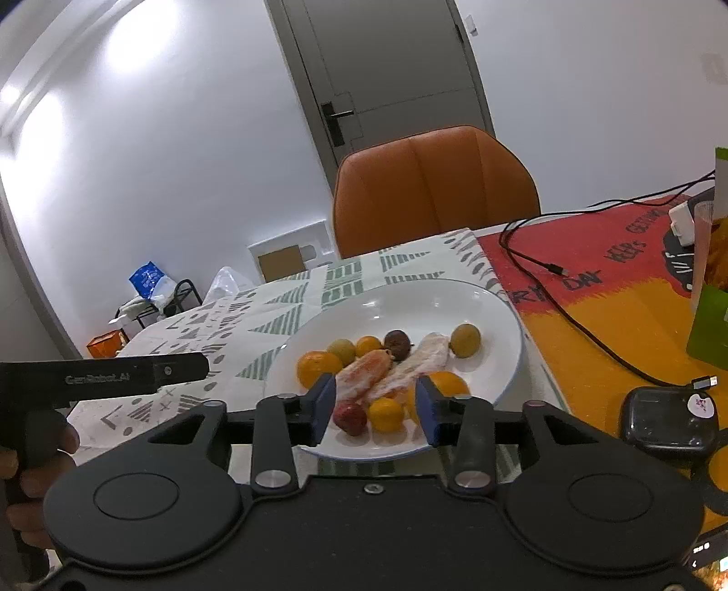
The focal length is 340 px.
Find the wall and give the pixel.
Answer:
(145,41)

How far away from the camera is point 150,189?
161.9cm

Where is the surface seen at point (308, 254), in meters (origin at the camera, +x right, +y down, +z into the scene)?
(-0.354, -0.248, 1.798)

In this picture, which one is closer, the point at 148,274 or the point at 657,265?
the point at 657,265

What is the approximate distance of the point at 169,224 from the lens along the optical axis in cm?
172.5

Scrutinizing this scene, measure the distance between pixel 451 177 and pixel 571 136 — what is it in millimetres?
521

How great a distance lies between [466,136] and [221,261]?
157.4cm

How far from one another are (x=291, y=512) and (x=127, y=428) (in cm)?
41.4

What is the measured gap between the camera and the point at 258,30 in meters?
1.247

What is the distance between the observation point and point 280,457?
0.064 meters

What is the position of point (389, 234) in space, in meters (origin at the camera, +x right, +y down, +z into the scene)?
(0.035, -0.149, 0.750)

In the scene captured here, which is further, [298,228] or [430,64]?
[298,228]

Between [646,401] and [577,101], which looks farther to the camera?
[577,101]

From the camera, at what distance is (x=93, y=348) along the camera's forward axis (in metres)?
1.960

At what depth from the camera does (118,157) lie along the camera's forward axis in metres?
1.502

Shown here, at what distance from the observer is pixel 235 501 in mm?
47

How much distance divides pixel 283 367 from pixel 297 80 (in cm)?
162.4

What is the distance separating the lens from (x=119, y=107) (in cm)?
135.4
